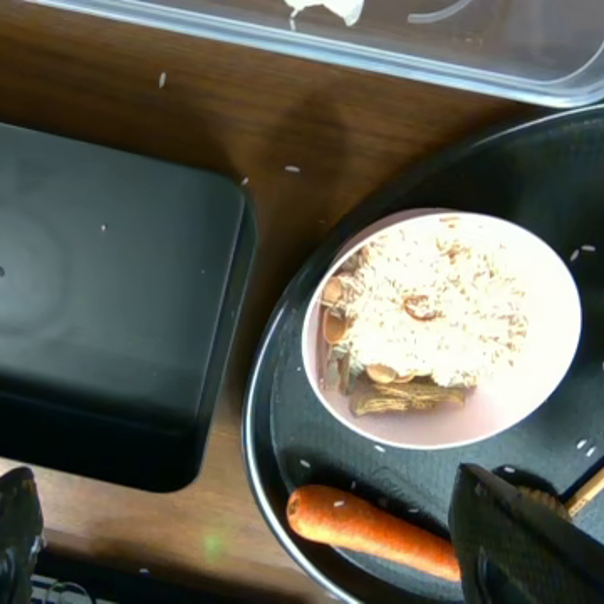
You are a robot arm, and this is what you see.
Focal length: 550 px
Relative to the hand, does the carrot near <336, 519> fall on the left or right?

right

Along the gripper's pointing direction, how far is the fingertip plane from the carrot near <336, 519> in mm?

around 162 millimeters

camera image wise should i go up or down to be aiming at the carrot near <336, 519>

down

